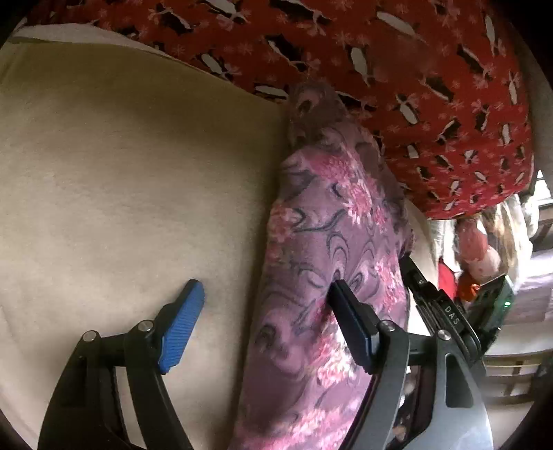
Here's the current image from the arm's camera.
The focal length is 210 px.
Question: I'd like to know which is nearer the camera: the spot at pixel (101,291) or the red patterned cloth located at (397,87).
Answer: The spot at pixel (101,291).

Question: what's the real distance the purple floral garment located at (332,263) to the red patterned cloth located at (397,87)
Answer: 128mm.

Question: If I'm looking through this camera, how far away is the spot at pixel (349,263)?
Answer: 113mm.

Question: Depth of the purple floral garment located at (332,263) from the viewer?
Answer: 104mm.

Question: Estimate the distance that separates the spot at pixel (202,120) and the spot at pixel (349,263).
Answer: 117mm.

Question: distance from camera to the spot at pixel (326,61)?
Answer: 104mm.

